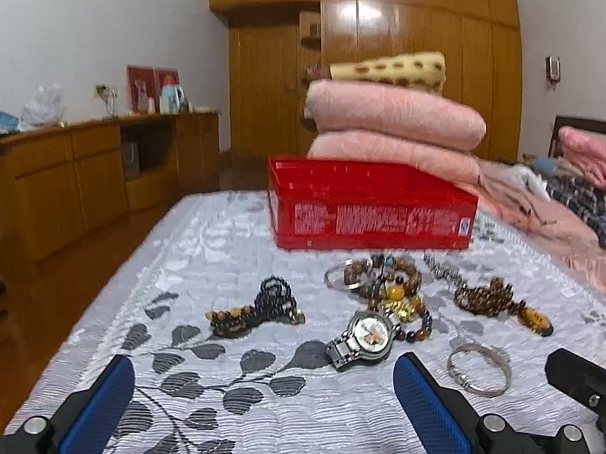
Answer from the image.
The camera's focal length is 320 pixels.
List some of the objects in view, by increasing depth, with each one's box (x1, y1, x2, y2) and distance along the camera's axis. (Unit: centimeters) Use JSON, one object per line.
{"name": "silver bangle", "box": [447, 342, 512, 398], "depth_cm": 17.7}
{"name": "silver wristwatch", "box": [326, 311, 402, 369], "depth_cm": 18.4}
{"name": "red plastic box", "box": [268, 156, 478, 250], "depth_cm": 31.4}
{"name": "yellow spotted pillow", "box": [330, 52, 446, 94], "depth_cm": 89.1}
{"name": "pink rolled blanket", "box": [306, 80, 486, 152], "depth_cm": 90.5}
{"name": "pink rolled blanket", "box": [308, 130, 480, 185], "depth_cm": 93.9}
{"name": "white plastic bag", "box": [18, 84, 65, 132], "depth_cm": 119.9}
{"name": "framed wall picture", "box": [126, 65, 159, 113], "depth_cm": 226.2}
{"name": "framed wall picture", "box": [154, 68, 180, 96], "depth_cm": 250.7}

